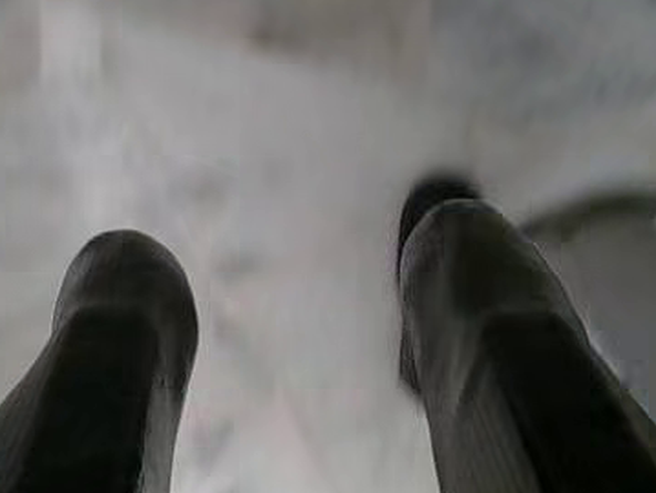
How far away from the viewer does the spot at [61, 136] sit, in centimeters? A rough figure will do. 61 cm
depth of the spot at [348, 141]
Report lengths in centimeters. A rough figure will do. 62 cm
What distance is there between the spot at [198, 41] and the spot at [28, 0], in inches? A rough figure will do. 6 in
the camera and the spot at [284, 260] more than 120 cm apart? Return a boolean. False
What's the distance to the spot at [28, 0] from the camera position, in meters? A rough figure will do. 0.59 m
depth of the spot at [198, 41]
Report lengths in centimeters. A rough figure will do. 60 cm
